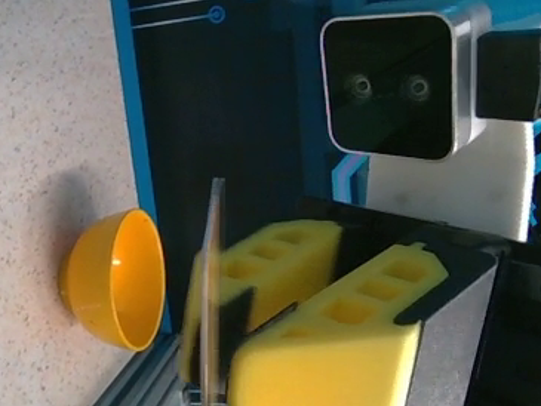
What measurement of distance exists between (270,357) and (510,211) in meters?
0.094

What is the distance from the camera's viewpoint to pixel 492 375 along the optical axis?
0.164m

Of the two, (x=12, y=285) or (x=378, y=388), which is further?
(x=12, y=285)

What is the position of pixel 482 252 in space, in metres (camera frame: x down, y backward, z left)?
(0.013, -0.155, -0.054)

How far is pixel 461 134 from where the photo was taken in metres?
0.170

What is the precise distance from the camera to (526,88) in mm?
161

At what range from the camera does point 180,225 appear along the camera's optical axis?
2.231 feet

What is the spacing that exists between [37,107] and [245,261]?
0.325 metres

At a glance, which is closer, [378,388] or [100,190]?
[378,388]

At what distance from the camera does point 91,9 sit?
1.709ft

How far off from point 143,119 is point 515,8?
389mm

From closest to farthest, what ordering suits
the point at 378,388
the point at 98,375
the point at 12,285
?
the point at 378,388 < the point at 12,285 < the point at 98,375

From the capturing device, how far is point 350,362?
4.67 inches

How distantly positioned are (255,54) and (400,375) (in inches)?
21.47

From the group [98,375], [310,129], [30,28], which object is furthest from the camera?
[310,129]

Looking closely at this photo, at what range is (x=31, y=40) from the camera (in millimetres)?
417

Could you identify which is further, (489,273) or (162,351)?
(162,351)

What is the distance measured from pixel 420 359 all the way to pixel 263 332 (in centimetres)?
3.4

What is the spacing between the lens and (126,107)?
0.612 meters

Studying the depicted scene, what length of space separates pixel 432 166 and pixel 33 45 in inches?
13.45

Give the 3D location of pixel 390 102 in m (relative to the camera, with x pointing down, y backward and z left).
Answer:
(-0.029, -0.178, -0.035)

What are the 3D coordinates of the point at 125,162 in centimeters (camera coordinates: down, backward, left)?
(-4.2, -57.9, 14.8)

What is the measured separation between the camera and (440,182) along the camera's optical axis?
0.185 meters
